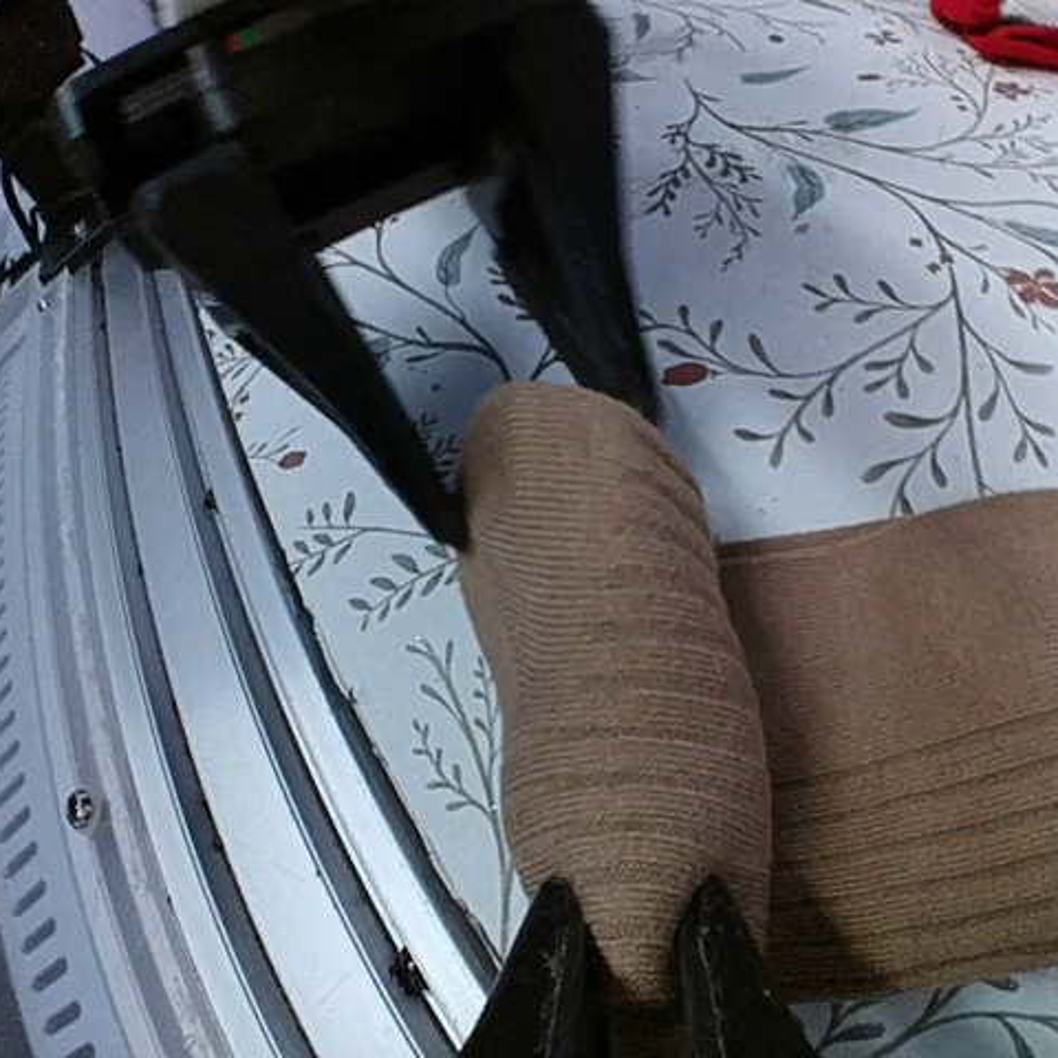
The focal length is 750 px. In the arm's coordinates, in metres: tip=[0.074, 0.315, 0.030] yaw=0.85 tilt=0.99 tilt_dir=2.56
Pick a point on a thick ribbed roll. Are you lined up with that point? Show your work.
Thick ribbed roll: pixel (611, 706)
Spot straight below the gripper: (665, 911)
Error right in the image ~ 0.001 m
Error up in the image ~ 0.025 m
Image right, in the arm's axes = (cos(yaw), sin(yaw)) = (cos(0.85), sin(0.85)) = (0.660, 0.751)
Image up, in the arm's axes = (-sin(yaw), cos(yaw)) = (-0.751, 0.660)
Move = error right * image right + error up * image up = 0.001 * (0.660, 0.751) + 0.025 * (-0.751, 0.660) = (-0.018, 0.017) m
Target = tip + move = (0.074, 0.315) + (-0.018, 0.017) = (0.056, 0.332) m
Distance to move = sqrt((-0.018)**2 + 0.017**2) = 0.025 m
Lined up (within 0.02 m)? 0.025 >= 0.02, so no
